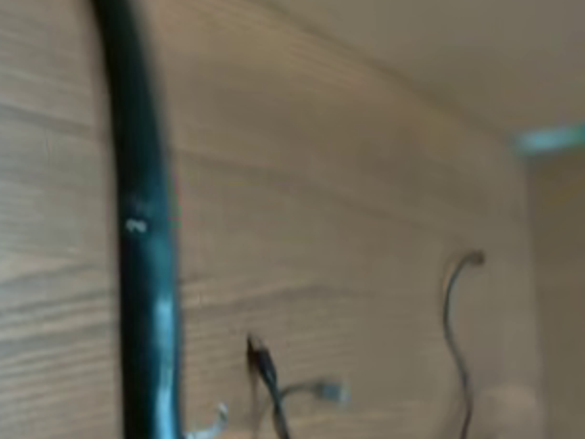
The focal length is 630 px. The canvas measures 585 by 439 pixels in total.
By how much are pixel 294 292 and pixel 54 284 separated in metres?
0.250

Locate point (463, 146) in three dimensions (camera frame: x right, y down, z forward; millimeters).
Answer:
(226, -98, 919)

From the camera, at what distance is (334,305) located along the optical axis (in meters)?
0.615

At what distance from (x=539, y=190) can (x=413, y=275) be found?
0.463 metres

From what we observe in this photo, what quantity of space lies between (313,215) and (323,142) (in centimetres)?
7.9

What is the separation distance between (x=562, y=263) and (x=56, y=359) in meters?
0.916

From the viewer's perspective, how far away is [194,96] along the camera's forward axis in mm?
490

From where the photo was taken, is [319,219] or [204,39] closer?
[204,39]

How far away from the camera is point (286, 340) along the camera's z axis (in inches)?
21.50

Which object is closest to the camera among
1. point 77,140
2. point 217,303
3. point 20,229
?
point 20,229

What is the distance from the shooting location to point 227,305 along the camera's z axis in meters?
0.491

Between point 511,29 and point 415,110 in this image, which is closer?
point 511,29

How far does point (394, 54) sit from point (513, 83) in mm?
196

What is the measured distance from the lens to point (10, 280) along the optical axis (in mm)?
339

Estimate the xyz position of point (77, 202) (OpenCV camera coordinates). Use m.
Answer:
(-0.138, -0.012, 0.385)

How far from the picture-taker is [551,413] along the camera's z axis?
3.451ft

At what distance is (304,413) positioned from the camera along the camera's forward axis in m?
0.553

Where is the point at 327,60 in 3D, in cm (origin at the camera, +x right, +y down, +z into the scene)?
(3.1, -16.0, 66.0)

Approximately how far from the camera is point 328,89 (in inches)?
25.74

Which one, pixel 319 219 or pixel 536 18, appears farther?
pixel 536 18

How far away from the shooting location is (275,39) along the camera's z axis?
0.589 meters

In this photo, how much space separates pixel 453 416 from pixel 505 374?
0.187 metres

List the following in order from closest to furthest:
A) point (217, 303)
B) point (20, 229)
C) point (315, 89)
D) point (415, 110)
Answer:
point (20, 229), point (217, 303), point (315, 89), point (415, 110)
